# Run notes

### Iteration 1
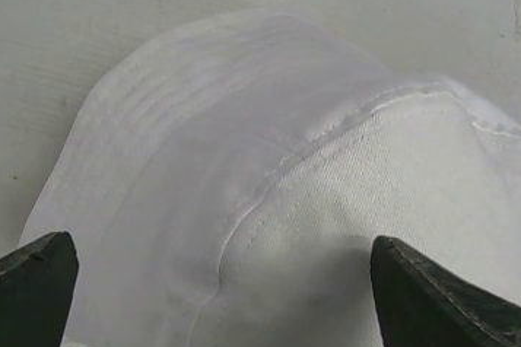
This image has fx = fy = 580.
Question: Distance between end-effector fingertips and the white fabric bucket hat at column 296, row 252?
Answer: 2.0 centimetres


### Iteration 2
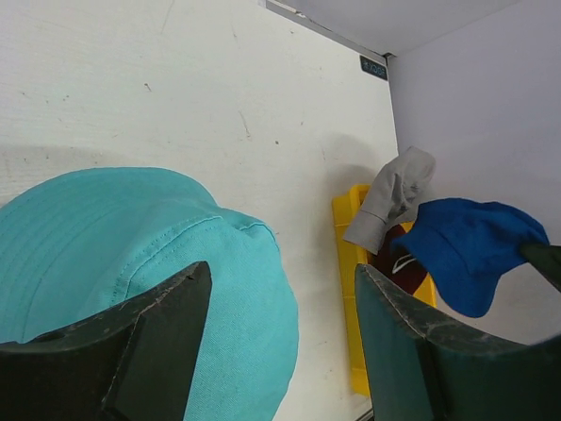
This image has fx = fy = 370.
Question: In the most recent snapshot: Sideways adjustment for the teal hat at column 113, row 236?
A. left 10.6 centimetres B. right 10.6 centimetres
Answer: A. left 10.6 centimetres


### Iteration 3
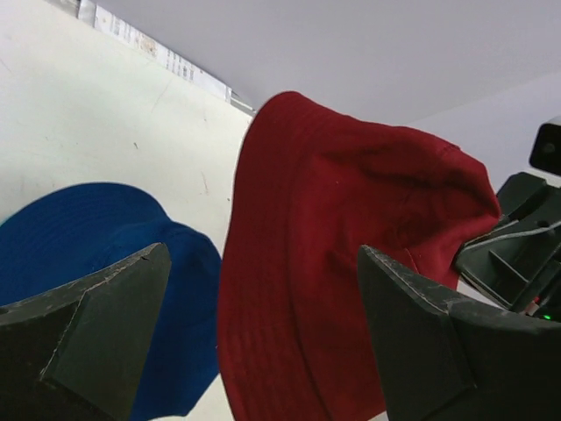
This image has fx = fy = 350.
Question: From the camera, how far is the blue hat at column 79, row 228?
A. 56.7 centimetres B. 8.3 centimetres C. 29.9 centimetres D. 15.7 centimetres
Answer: C. 29.9 centimetres

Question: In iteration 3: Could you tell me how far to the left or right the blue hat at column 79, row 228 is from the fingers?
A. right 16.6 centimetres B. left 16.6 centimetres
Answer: B. left 16.6 centimetres

